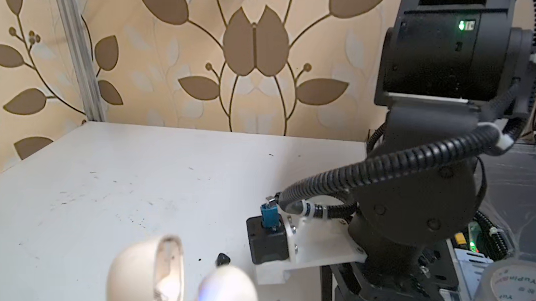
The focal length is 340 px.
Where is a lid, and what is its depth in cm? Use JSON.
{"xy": [147, 277], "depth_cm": 7.3}
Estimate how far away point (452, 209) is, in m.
0.173
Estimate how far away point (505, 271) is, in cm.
32.4
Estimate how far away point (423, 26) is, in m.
0.209
